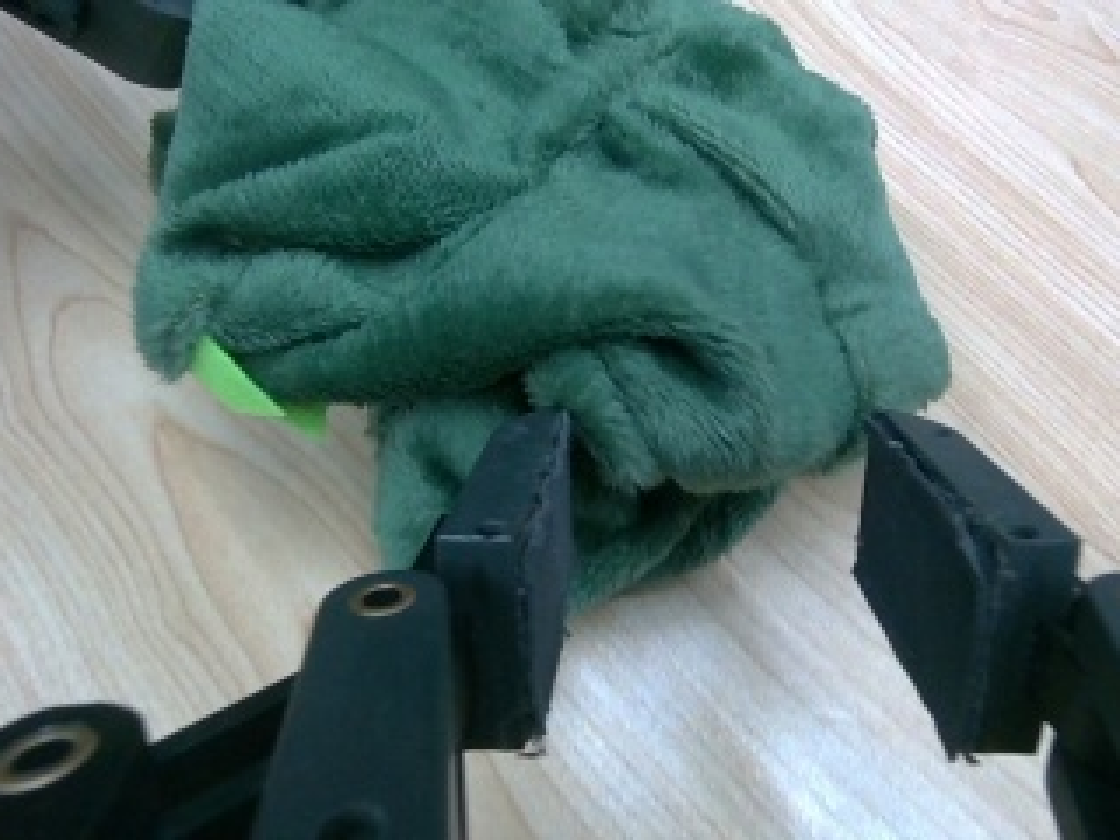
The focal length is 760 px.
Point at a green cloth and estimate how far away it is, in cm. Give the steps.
Pixel: (523, 204)
Endpoints: (138, 302), (922, 302)
Span in the image = 922 - 138 = 784 px
Real span ≈ 13.5 cm
Distance from the camera = focal length * real span / span in the image = 760 * 13.5 / 784 = 13.1 cm
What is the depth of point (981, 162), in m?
0.21
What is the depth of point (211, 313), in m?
0.12
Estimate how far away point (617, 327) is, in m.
0.11
